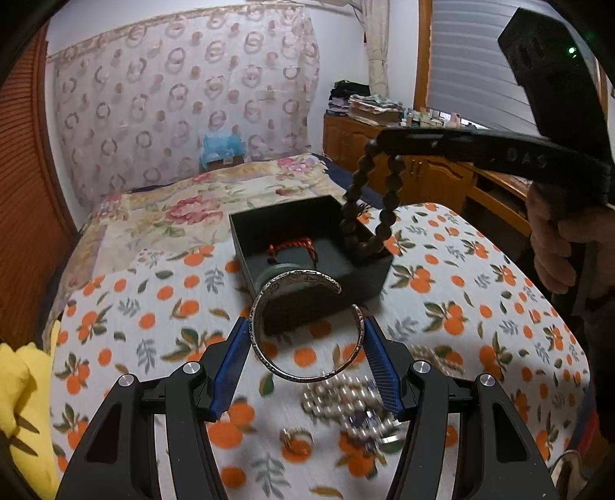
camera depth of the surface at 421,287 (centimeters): 25.7
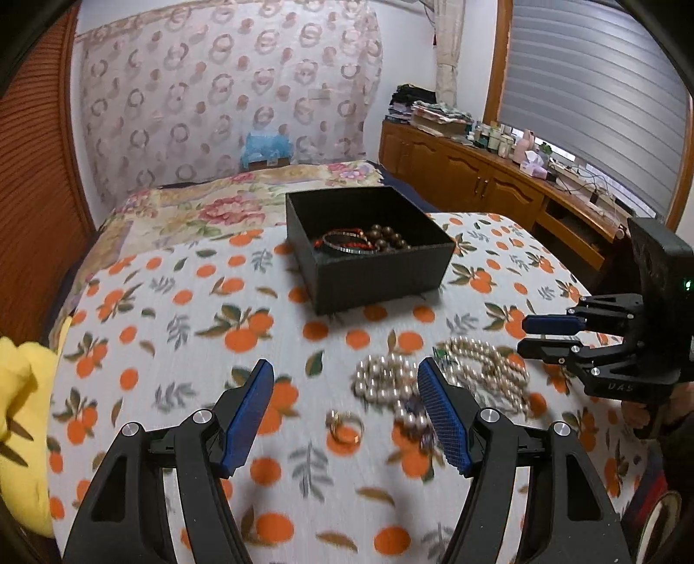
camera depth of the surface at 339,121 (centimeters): 177.5
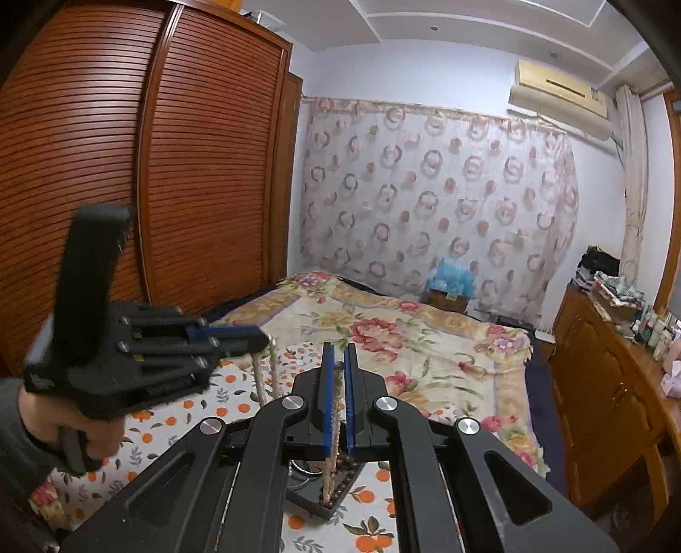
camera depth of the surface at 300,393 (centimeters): 8.8
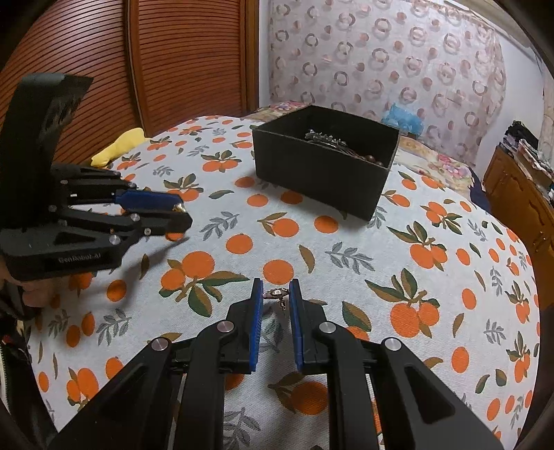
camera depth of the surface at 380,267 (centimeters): 14.9
